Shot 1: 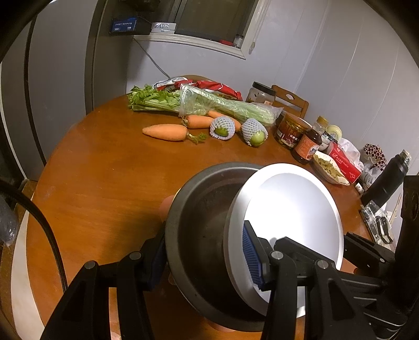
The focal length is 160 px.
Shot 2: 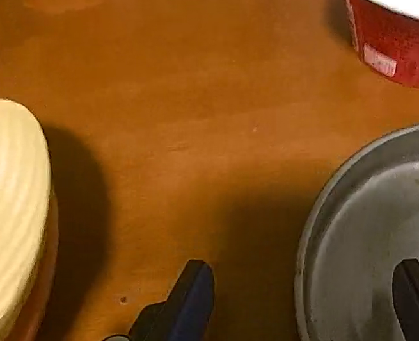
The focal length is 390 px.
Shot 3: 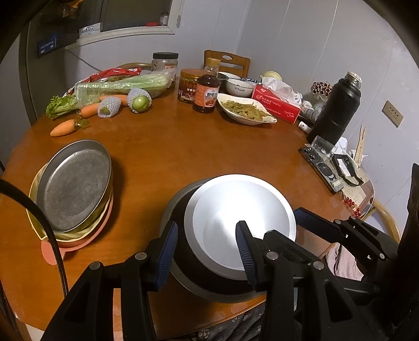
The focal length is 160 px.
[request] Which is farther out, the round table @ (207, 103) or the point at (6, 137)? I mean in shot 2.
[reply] round table @ (207, 103)
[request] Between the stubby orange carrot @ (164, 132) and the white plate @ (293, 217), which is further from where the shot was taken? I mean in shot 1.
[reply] stubby orange carrot
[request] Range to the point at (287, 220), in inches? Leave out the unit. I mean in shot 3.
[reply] 5.6
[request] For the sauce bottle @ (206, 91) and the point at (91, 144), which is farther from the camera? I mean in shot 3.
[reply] sauce bottle @ (206, 91)
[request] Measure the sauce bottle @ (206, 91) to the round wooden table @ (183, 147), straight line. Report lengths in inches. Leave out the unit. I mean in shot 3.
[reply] 6.9
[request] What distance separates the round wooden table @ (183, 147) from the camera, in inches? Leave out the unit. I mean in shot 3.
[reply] 11.8
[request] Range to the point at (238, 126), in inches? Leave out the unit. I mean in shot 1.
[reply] 15.1
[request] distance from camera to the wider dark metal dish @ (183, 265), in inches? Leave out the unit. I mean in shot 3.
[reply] 5.2
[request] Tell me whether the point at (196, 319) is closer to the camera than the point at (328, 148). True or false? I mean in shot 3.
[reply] true
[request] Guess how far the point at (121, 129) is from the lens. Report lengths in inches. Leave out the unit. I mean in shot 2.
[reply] 7.6
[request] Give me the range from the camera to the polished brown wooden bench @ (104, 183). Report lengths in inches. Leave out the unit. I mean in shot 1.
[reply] 7.7
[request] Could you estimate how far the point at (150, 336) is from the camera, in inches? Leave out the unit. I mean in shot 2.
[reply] 3.4
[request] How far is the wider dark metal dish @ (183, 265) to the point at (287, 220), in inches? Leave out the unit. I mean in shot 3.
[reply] 4.3
